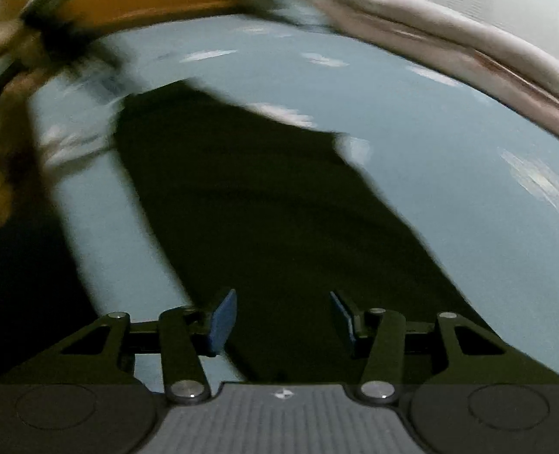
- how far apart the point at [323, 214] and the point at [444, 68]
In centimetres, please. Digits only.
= 79.4
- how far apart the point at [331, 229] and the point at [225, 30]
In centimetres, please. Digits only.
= 92.6
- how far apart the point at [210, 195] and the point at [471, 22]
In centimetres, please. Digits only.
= 91.3
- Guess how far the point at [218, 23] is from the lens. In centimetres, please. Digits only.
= 100.1
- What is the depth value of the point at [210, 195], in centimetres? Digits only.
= 32.6
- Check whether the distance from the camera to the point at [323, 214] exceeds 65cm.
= No
